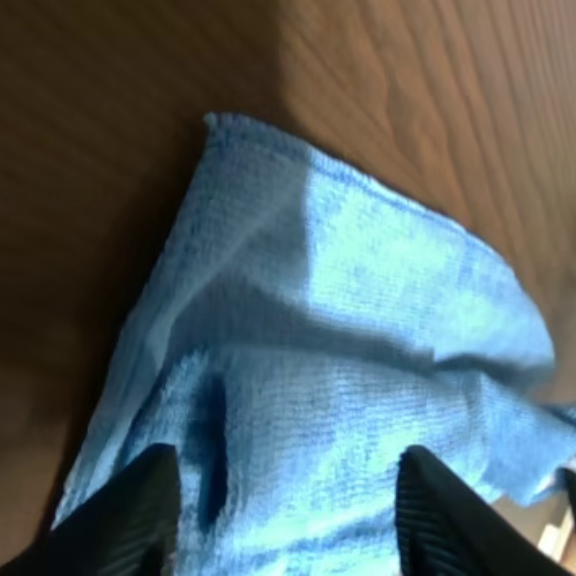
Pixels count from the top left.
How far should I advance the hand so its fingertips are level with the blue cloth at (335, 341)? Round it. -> Around 0.06 m
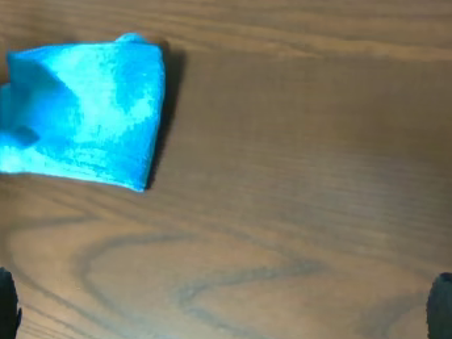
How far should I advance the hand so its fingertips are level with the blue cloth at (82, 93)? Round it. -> Around 0.30 m
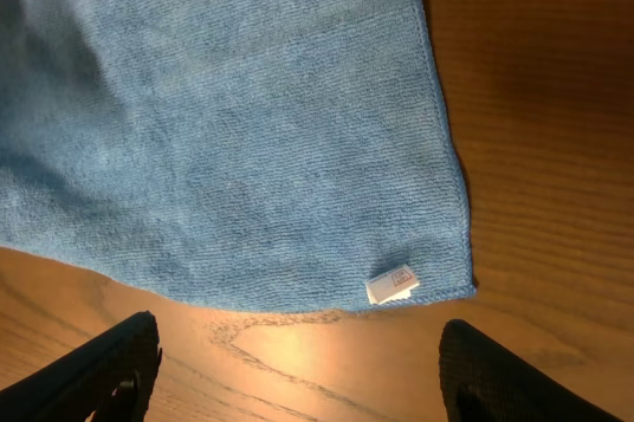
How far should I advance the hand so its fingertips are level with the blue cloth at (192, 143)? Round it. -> Around 0.14 m
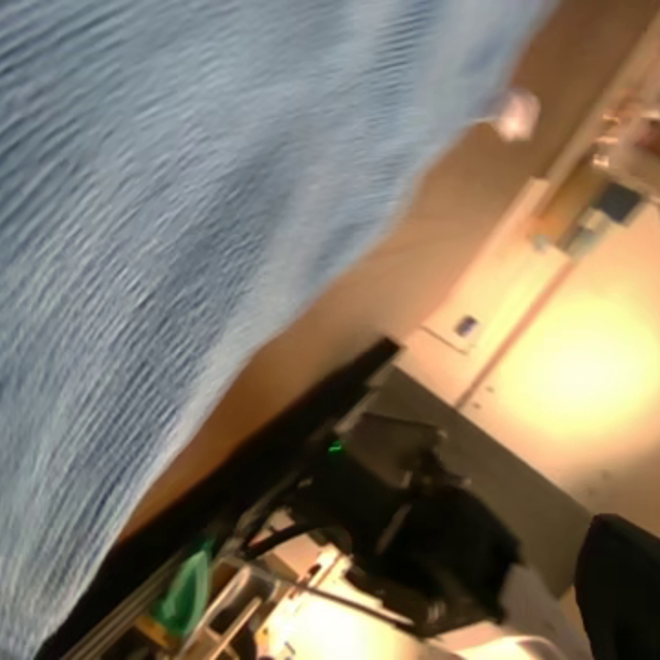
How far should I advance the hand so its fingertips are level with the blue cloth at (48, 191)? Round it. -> Around 0.03 m
